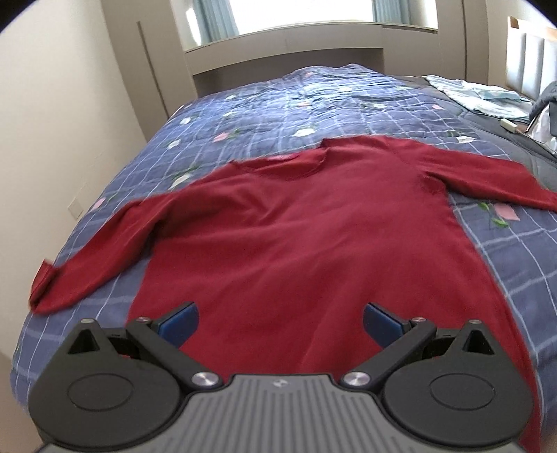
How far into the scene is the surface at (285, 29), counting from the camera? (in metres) 1.284
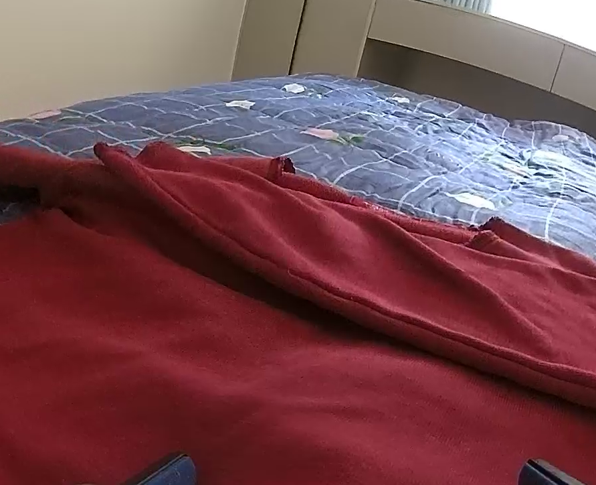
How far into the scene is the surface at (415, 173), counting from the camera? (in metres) 0.544
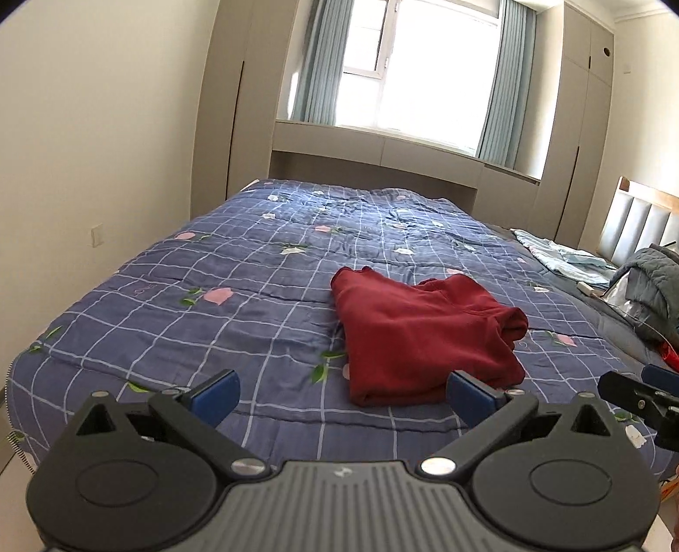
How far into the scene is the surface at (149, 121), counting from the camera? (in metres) 1.336
